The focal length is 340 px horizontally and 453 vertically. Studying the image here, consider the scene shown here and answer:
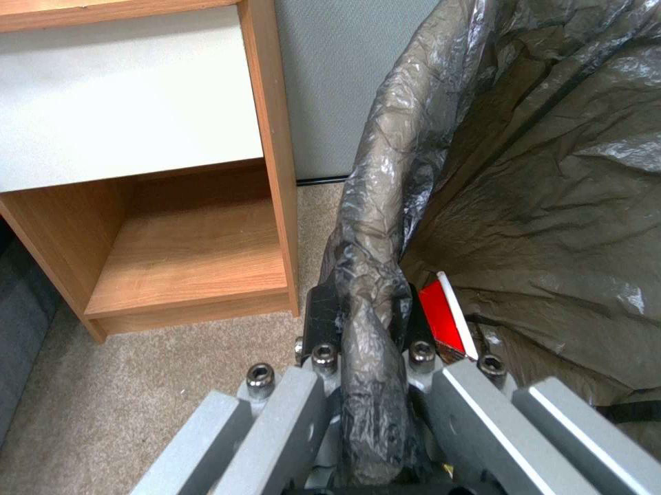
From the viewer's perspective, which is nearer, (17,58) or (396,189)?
(396,189)

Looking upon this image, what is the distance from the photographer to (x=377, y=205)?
4.90 inches

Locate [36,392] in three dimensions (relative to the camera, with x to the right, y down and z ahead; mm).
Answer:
(-514, 186, 584)

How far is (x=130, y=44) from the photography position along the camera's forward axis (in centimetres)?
35.8

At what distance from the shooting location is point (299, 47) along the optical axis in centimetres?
67.4

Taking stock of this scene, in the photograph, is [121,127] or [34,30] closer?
[34,30]

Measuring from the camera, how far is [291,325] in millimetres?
629

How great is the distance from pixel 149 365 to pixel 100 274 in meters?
0.17

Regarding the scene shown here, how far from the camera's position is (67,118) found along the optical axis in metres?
0.40

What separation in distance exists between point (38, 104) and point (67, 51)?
0.07 meters

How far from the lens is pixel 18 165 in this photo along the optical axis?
42.4 centimetres

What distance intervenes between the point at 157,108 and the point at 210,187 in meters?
0.37

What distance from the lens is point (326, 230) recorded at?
0.76 m

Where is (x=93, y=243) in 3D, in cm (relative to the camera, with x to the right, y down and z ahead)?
(-44.1, -1.1, 62.5)

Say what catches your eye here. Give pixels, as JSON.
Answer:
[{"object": "red-and-white packet", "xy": [443, 318]}]

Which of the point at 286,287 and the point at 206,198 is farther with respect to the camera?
the point at 206,198

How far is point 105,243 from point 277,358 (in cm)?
38.5

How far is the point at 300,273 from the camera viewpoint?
2.288ft
